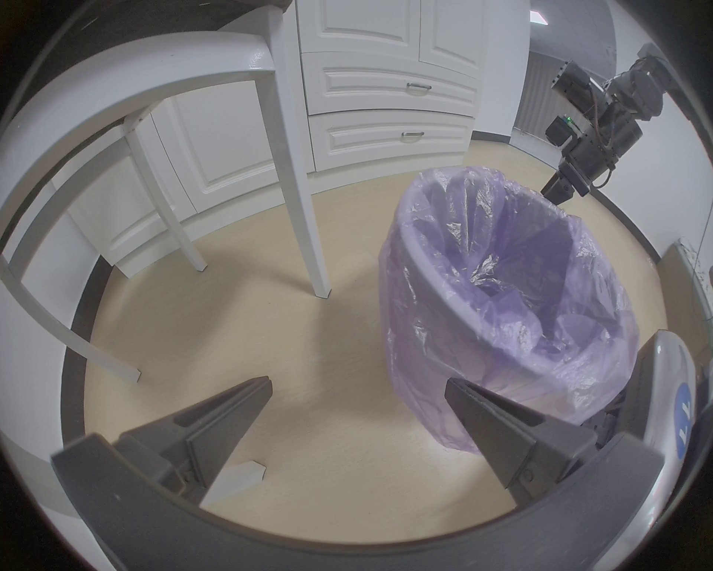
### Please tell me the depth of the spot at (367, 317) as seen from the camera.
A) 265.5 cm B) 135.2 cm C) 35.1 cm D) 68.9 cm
C) 35.1 cm

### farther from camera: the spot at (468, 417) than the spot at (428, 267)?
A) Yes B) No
B) No

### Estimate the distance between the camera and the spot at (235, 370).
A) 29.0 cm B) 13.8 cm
A) 29.0 cm

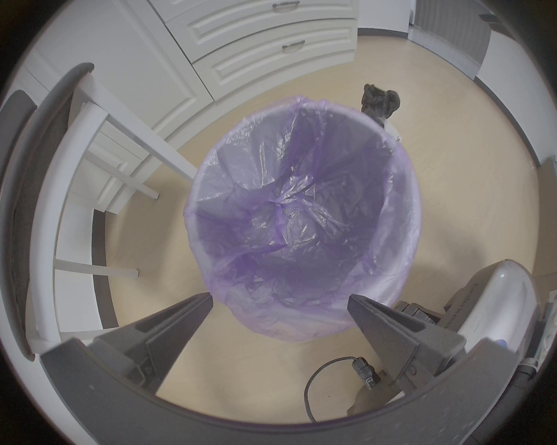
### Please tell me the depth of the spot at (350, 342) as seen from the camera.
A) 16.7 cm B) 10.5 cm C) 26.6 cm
C) 26.6 cm

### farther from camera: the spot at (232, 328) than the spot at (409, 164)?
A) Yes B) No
A) Yes

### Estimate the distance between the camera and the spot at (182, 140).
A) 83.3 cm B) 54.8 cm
B) 54.8 cm

